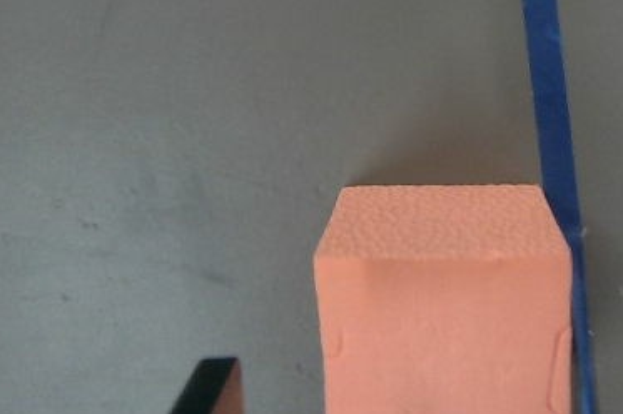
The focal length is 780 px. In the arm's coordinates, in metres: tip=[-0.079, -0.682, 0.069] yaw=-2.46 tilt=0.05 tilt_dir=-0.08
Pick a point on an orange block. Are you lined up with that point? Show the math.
Orange block: at (443, 281)
Going straight down, the gripper lands at: (472, 353)
Offset right in the picture: about -0.006 m
Offset up in the picture: about 0.016 m
Picture right, in the arm's axes = (cos(yaw), sin(yaw)) = (cos(-2.46), sin(-2.46)) = (-0.777, -0.630)
Picture up, in the arm's axes = (-sin(yaw), cos(yaw)) = (0.630, -0.777)
Move = offset right * picture right + offset up * picture up = -0.006 * (-0.777, -0.630) + 0.016 * (0.630, -0.777) = (0.015, -0.009) m
New position = tip + move = (-0.079, -0.682) + (0.015, -0.009) = (-0.064, -0.691) m
Distance to move = sqrt(0.015^2 + (-0.009)^2) = 0.017 m
Lined up (within 0.02 m)? 0.017 < 0.02, so yes
